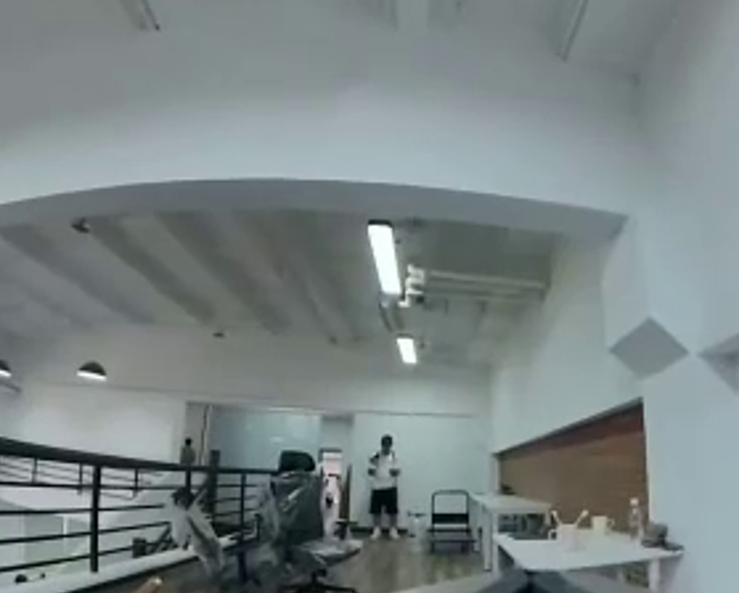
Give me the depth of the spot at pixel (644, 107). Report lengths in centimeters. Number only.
167.3
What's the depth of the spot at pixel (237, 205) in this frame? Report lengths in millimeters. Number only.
1923
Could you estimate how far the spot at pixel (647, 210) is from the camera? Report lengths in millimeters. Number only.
1368
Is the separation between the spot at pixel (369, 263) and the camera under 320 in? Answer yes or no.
yes
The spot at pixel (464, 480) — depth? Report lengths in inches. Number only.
219.4
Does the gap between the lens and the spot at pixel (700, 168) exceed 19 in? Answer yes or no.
yes
